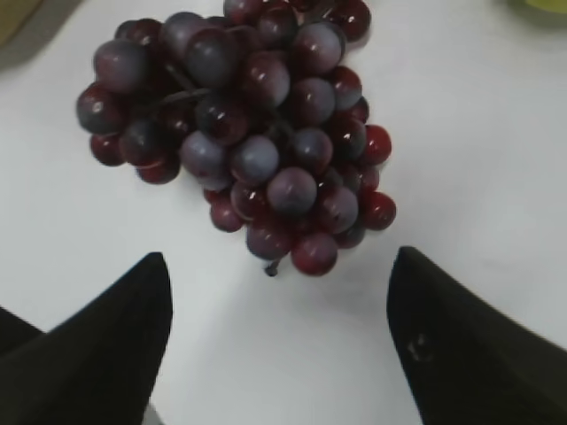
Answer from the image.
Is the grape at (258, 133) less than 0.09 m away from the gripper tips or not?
yes
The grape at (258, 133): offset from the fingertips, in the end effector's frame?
left 0.007 m, up 0.032 m, forward 0.044 m
